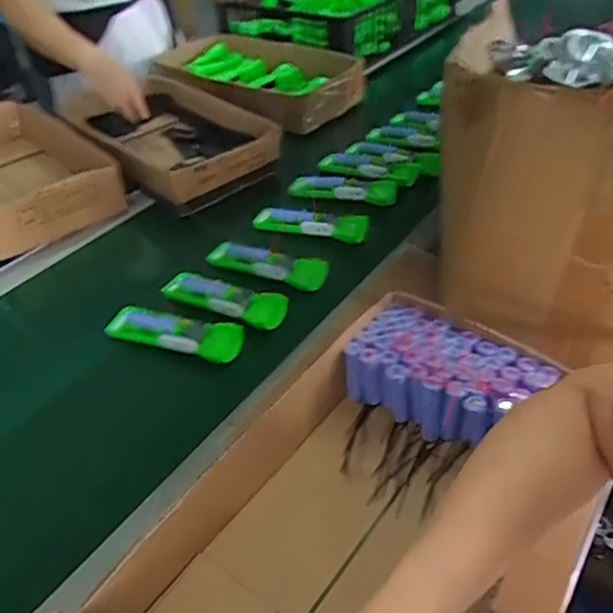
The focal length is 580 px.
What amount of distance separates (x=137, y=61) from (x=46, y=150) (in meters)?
0.239

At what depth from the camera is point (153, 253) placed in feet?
2.937

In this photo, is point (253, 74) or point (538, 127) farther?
point (253, 74)

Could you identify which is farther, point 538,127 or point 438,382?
point 538,127

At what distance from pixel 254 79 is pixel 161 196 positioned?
0.377 m

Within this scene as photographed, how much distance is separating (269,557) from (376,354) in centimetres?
19.8

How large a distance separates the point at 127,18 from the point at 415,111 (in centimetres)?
53.9

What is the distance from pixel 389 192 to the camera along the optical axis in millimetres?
859

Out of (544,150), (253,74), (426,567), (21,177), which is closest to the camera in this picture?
(426,567)

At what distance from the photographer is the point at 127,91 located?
94.4 cm

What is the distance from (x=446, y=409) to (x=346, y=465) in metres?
0.107

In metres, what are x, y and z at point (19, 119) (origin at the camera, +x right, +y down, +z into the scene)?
(-0.495, -0.323, 1.008)

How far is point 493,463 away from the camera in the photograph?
36.7cm

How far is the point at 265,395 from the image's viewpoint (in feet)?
1.947

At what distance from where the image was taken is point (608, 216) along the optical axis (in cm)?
72.6

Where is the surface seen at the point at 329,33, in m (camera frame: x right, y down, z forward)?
(0.041, -0.483, 1.034)

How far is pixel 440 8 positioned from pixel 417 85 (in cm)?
23.1

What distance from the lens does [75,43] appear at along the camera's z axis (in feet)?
3.037

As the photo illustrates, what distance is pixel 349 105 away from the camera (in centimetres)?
99.7

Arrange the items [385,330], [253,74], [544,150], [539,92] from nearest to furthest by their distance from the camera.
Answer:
[539,92] → [385,330] → [544,150] → [253,74]

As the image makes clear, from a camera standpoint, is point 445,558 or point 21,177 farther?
point 21,177

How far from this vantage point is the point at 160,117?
40.02 inches

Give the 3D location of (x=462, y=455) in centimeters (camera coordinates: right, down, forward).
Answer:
(14.7, 14.1, 55.2)
